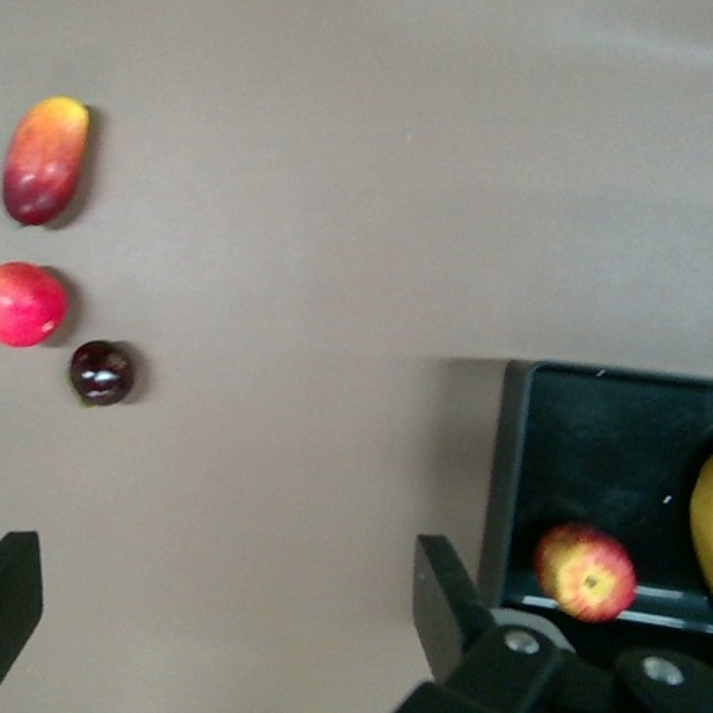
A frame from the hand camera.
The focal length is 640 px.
- Not the length, the width: how wide is the red-yellow mango-like fruit located at 44,152 in centimeters? Round it.
= 6
- The length of the red-yellow mango-like fruit located at 44,152 is what in centimeters? Round it.
= 12
- In this picture, how far from the camera is the apple located at 582,565 in centimeters? Round it.
= 50
- Tell me the distance from the viewpoint to the red-yellow mango-like fruit located at 44,152. [centimeters] Round it.
= 56
